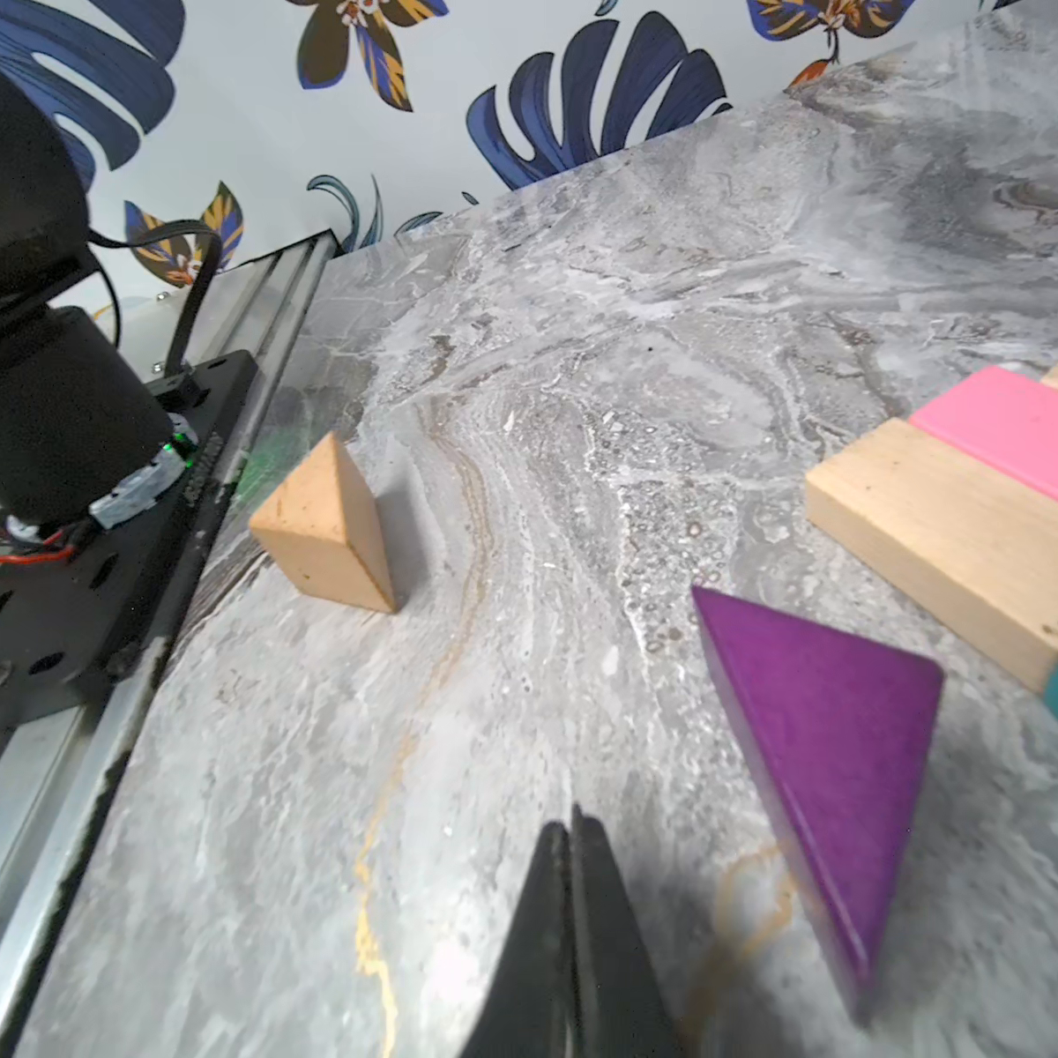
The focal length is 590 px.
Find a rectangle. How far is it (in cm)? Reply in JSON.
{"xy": [1017, 570], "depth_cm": 11.0}
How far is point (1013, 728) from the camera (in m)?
0.104
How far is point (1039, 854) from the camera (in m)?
0.091
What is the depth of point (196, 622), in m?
0.186
